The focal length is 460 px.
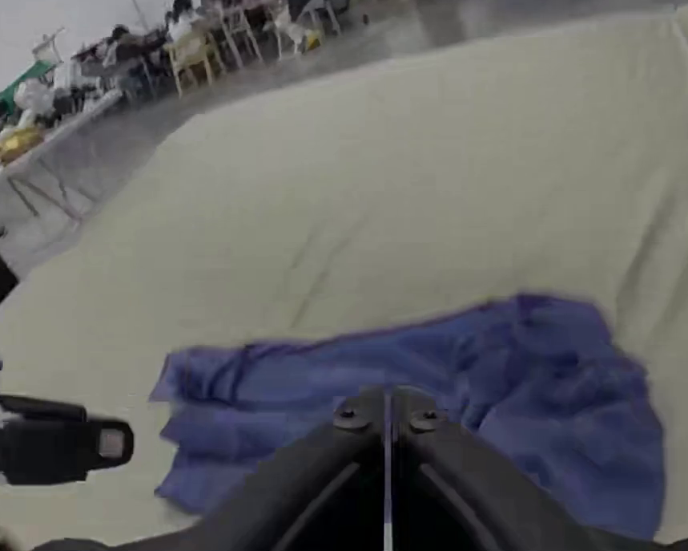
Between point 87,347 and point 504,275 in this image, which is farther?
point 87,347

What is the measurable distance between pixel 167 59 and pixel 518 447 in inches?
247.36

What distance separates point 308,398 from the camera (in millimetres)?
443

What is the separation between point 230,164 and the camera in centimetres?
107.7

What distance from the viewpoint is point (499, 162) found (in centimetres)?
66.0

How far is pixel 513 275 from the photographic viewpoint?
47.8cm

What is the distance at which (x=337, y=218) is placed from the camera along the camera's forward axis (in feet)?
2.304

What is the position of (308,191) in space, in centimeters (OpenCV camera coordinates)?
(-6.4, -15.0, 80.8)

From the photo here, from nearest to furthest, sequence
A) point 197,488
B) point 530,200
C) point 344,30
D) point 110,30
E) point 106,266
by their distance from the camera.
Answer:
point 197,488
point 530,200
point 106,266
point 344,30
point 110,30

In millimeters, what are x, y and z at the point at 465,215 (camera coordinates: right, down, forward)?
(163, -78, 592)

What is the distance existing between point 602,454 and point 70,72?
5.617ft

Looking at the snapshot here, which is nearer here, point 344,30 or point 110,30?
point 344,30

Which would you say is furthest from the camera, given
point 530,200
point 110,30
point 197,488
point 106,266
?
point 110,30

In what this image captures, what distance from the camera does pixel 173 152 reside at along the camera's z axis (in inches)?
53.97

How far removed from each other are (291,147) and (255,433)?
2.408ft

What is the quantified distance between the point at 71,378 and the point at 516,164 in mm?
760

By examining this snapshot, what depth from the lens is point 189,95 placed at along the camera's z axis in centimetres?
491.9

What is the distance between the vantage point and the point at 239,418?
441 mm

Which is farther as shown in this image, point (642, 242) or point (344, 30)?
point (344, 30)

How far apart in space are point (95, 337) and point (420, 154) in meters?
0.640

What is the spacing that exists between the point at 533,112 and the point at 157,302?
73.2 centimetres

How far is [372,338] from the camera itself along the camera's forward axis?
467 millimetres

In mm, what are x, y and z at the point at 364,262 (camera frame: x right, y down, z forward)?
(26, -16, 595)
